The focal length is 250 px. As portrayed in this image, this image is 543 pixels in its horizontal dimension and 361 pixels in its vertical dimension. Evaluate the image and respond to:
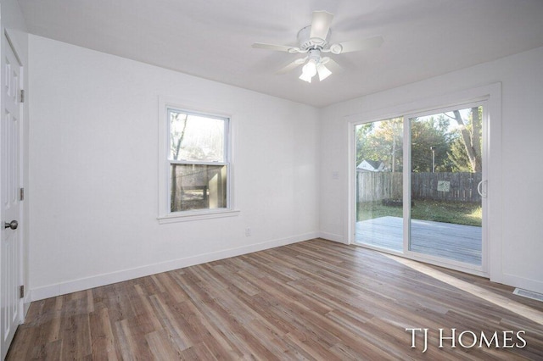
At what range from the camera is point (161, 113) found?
10.8ft

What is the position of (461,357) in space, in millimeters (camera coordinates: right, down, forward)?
(1348, 1257, 1790)

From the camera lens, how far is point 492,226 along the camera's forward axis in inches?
122

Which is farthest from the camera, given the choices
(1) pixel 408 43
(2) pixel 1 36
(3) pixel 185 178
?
(3) pixel 185 178

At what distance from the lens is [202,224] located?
12.1 feet

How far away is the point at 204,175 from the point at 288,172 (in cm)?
164

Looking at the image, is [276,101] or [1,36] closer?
[1,36]

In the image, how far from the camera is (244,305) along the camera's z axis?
8.16 ft

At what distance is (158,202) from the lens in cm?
328

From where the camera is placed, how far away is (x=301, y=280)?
3.07 meters

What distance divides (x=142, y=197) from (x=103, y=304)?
4.00 feet

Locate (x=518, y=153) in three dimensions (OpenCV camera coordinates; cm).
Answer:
(285, -31, 290)

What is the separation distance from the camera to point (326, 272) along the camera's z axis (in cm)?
334

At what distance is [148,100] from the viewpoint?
10.5 ft

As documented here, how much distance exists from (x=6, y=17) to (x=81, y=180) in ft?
5.08

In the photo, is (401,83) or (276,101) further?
(276,101)

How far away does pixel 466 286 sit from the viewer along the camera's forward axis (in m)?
2.94

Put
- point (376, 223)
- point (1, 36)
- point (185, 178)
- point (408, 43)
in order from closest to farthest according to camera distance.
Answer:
point (1, 36), point (408, 43), point (185, 178), point (376, 223)

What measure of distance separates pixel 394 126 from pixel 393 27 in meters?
2.03

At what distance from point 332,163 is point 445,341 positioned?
3.46 m

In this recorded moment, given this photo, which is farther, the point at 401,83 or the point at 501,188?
the point at 401,83

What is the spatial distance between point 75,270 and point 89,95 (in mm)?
1941

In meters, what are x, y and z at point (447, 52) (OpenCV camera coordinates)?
(2.02, -1.47, 2.89)
